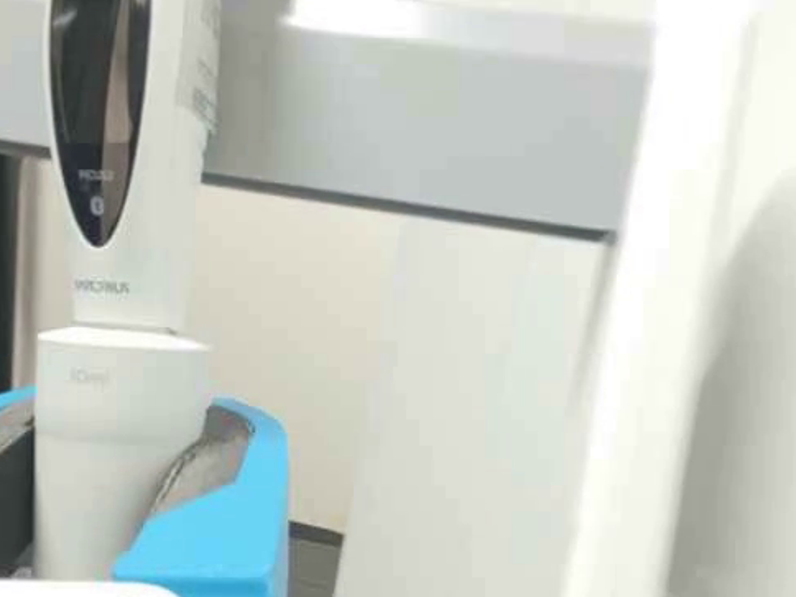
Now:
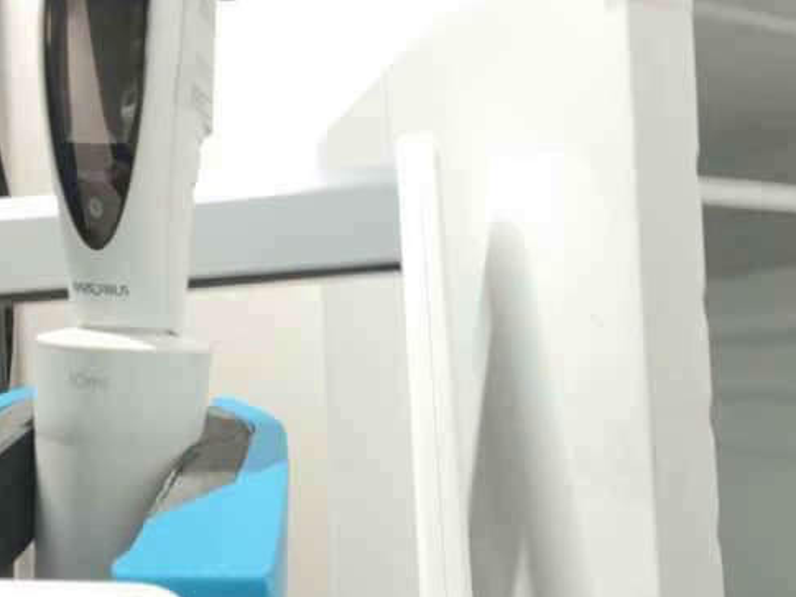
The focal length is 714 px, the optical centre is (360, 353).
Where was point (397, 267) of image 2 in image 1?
[606, 238]
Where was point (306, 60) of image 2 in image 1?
out of view
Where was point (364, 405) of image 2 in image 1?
[441, 346]
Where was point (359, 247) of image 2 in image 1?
[546, 186]
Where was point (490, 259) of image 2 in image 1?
[758, 235]
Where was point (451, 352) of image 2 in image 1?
[680, 440]
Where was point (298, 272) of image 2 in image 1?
[419, 206]
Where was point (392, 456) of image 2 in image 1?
[469, 439]
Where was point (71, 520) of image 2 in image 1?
moved
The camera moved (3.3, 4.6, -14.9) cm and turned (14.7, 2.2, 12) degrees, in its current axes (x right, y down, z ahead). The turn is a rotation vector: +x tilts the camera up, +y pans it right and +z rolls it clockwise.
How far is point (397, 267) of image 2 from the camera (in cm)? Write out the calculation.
In image 1: (606, 238)
Lens distortion: small
With the camera's turn undone = (606, 238) rotated by (-14.7, -2.2, -12) degrees = (563, 377)
Parallax in x = 563 - 397 = 166 px
Pixels from centre = 563 - 360 = 203 px
Depth = (focal length · move right - pixels from centre · move ahead) / parallax = (714 · 3.3 - 203 · (-14.9)) / 166 = (2356.2 - (-3024.7)) / 166 = 5380.9 / 166 = 32.4 cm
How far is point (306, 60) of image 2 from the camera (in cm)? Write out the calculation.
In image 1: out of view, so can't triangulate
Estimated depth ≈ 111.4 cm
